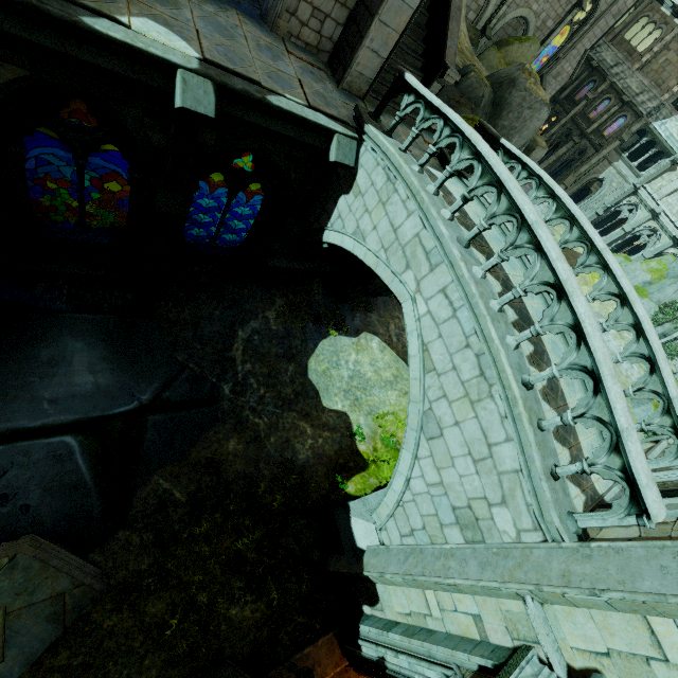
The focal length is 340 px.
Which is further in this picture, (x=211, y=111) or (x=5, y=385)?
(x=5, y=385)

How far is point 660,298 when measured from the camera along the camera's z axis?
97.8ft

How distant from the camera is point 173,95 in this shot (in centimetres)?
601

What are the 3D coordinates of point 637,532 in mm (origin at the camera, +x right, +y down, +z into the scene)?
(4110, 2664, 4672)

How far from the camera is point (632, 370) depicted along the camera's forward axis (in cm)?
2594

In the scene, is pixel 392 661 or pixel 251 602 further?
pixel 251 602

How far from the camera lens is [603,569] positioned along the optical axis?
4020mm

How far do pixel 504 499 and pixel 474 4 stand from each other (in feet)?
101

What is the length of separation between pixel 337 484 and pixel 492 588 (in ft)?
17.2

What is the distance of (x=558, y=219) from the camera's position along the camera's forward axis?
7.68 metres

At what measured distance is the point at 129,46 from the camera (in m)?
5.12

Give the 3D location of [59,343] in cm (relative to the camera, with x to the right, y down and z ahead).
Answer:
(-697, 12, 847)

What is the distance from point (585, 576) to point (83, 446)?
9617mm

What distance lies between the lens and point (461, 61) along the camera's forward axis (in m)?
13.7

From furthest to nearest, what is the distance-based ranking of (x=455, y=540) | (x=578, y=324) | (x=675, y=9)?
1. (x=675, y=9)
2. (x=455, y=540)
3. (x=578, y=324)

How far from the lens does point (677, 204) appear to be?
30.8m

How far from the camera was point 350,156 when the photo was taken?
780 cm

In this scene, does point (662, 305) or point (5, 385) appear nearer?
point (5, 385)

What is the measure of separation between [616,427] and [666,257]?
38528mm

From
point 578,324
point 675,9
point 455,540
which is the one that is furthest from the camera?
point 675,9

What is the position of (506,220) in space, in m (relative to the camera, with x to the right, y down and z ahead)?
(2.76, -1.94, 5.56)

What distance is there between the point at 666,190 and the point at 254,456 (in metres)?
42.4

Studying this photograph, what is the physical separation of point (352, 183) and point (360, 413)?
735 centimetres
